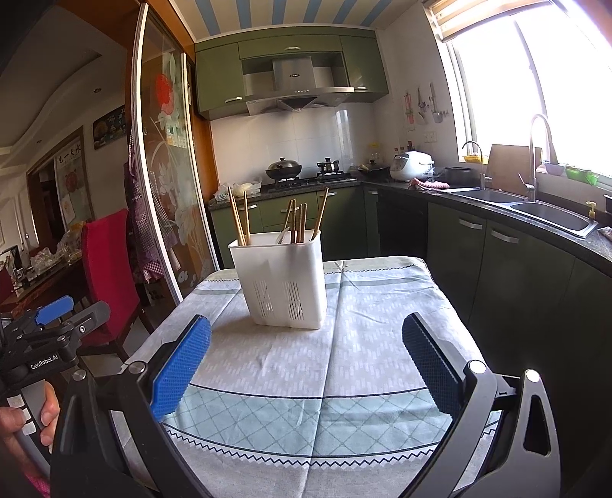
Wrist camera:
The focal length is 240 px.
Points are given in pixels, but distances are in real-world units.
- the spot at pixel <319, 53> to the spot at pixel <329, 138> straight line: 93 cm
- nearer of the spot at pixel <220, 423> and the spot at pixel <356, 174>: The spot at pixel <220, 423>
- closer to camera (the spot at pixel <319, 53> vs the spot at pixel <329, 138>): The spot at pixel <319, 53>
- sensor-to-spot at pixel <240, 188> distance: 196 cm
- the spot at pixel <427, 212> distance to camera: 108 cm
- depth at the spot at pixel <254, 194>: 200 cm
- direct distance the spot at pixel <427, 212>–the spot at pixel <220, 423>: 120 cm
